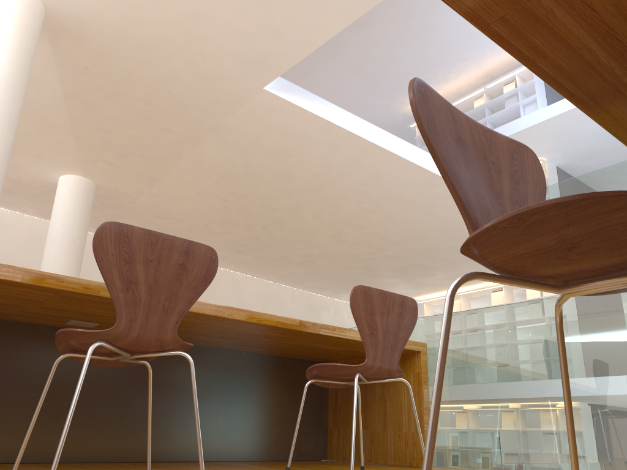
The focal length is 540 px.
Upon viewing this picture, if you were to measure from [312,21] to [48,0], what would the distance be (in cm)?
197

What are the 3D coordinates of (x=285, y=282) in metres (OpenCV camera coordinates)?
(-0.54, 0.89, 10.21)

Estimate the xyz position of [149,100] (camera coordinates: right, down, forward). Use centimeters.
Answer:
(-156, -128, 516)

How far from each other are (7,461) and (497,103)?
10494 mm

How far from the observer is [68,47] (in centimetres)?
447

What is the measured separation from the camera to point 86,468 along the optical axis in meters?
2.02

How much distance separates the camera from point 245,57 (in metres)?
4.64

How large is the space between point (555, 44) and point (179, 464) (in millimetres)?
2371

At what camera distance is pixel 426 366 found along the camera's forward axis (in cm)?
282

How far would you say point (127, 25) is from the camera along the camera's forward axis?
4259 mm

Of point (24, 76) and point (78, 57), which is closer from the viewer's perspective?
point (24, 76)

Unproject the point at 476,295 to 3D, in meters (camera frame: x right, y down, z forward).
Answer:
(3.06, 1.15, 10.22)

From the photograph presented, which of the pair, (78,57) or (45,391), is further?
(78,57)

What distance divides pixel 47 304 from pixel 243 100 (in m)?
3.59

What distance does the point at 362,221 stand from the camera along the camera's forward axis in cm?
755

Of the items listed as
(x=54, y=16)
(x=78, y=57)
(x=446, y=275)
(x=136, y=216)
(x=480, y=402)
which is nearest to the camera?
(x=480, y=402)

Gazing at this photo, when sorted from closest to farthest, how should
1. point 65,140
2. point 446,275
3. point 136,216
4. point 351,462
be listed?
point 351,462 → point 65,140 → point 136,216 → point 446,275

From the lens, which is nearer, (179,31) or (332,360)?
(332,360)

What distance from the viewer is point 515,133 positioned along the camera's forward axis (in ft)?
28.6

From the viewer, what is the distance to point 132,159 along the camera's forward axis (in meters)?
6.20

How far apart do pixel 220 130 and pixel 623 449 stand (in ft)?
15.0

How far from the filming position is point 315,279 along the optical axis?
10028 mm

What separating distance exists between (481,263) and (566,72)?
10.4 inches
